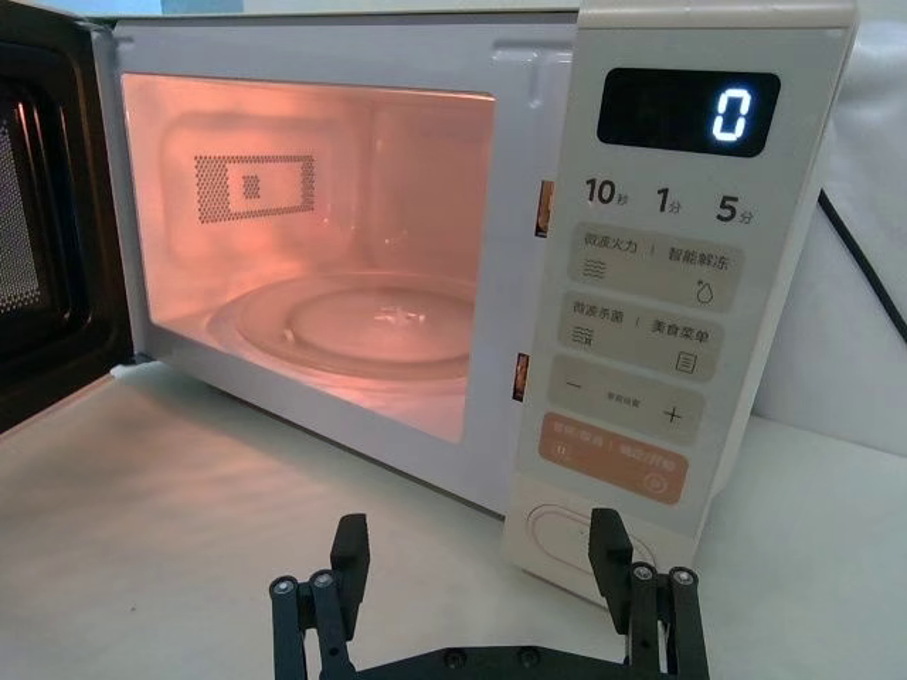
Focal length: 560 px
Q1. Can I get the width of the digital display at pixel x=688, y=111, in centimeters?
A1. 2.4 centimeters

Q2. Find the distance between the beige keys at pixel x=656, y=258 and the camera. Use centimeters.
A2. 19.8 centimeters

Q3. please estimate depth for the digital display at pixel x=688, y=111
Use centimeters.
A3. 18.0 centimeters

